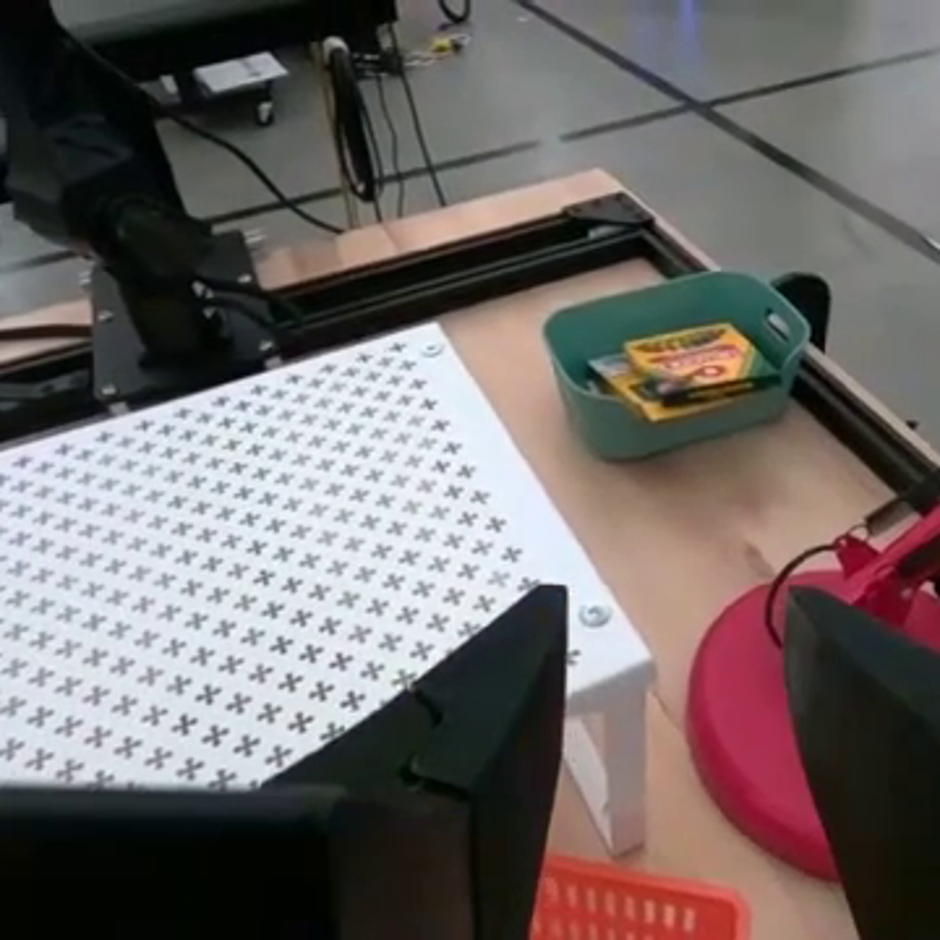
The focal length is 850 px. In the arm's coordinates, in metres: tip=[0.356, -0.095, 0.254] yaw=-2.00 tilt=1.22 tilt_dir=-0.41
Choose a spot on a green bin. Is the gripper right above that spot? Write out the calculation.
Green bin: at (674, 421)
Going straight down, the gripper lands: below the picture
Gap right in the picture ≈ 0.024 m
Gap up in the picture ≈ 0.337 m
Picture right, in the arm's axes = (cos(yaw), sin(yaw)) = (cos(-2.00), sin(-2.00)) = (-0.416, -0.909)
Picture up, in the arm's axes = (-sin(yaw), cos(yaw)) = (0.909, -0.416)
Move = gap right × picture right + gap up × picture up = 0.024 × (-0.416, -0.909) + 0.337 × (0.909, -0.416) = (0.296, -0.162) m
New position = tip + move = (0.356, -0.095) + (0.296, -0.162) = (0.652, -0.257) m
Distance to move = √(0.296² + (-0.162)²) = 0.337 m
Lined up (within 0.02 m)? 0.337 ≥ 0.02, so no
